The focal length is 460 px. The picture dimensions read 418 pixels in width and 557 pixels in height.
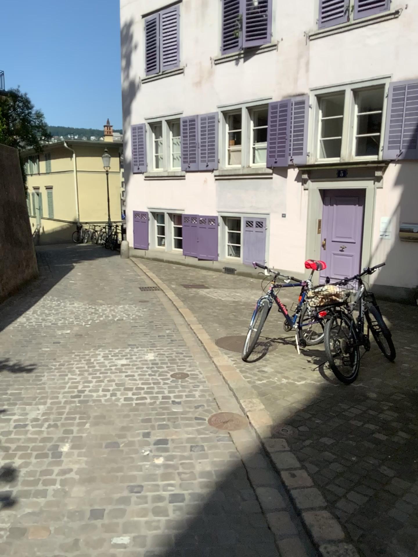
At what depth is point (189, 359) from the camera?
479 centimetres

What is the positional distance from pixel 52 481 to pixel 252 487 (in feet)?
3.69

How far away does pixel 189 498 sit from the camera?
8.11ft

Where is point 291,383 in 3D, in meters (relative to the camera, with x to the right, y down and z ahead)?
(0.74, 0.95, 4.14)

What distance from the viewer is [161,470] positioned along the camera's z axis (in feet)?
8.96

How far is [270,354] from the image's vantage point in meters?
4.96

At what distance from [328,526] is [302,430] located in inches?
39.6

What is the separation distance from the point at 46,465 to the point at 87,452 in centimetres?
26

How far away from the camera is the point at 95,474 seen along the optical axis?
2.66 m

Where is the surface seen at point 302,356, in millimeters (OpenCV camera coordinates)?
(989, 853, 4914)

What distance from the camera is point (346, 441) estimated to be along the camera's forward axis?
3072 mm

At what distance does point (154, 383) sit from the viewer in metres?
4.12

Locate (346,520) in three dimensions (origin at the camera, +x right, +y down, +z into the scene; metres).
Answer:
(0.67, 1.20, 2.28)

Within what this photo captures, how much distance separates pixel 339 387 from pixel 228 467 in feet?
5.47

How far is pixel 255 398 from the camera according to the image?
150 inches

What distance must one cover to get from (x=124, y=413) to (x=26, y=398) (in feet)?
2.91

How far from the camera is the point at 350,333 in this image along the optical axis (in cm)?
447
